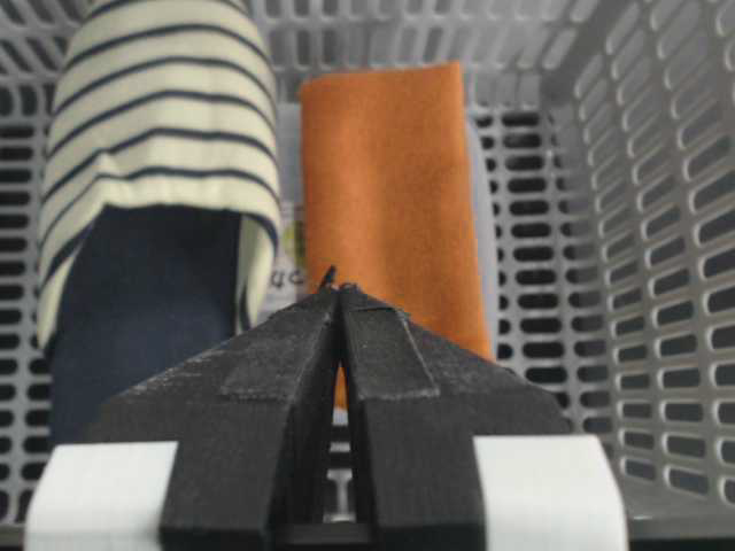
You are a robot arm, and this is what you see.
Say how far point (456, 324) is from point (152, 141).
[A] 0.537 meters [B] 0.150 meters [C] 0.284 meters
[B] 0.150 meters
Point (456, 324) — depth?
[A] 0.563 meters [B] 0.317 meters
[B] 0.317 meters
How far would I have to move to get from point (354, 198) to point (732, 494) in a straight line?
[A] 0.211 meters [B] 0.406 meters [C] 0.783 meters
[A] 0.211 meters
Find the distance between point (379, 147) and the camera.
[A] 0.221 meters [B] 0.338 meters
[B] 0.338 meters
